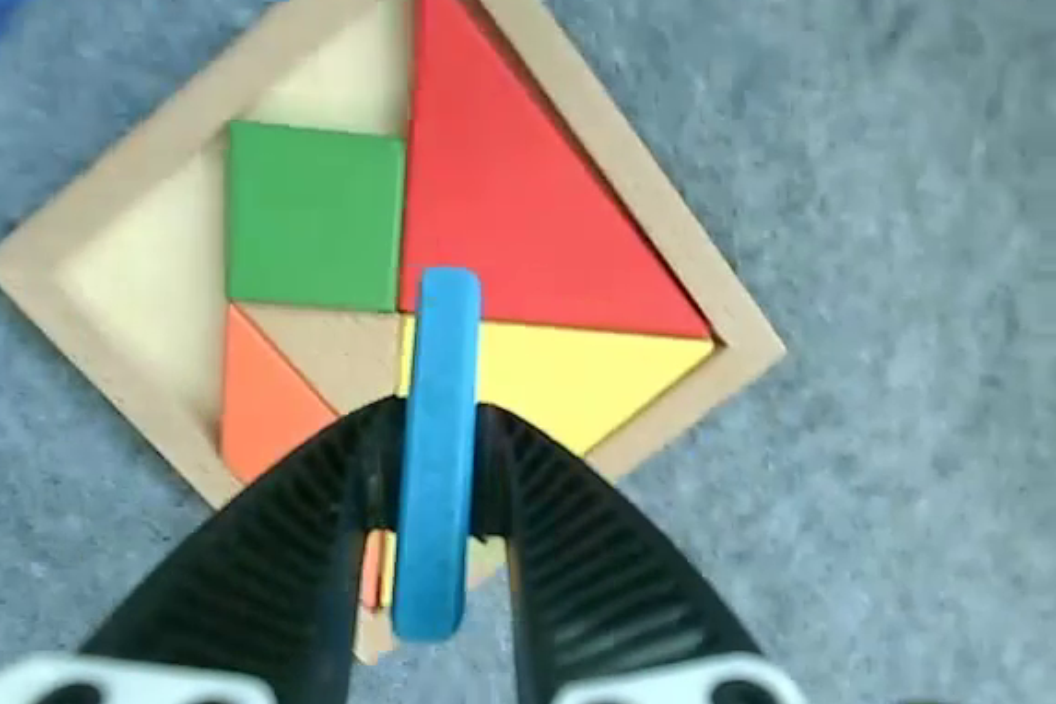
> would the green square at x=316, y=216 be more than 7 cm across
no
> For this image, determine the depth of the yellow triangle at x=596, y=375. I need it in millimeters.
approximately 179 mm
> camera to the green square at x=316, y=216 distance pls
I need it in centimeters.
approximately 16.6 cm
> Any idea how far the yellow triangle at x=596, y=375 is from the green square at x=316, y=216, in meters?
approximately 0.068 m
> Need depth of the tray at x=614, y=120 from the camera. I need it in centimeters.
approximately 17.0 cm
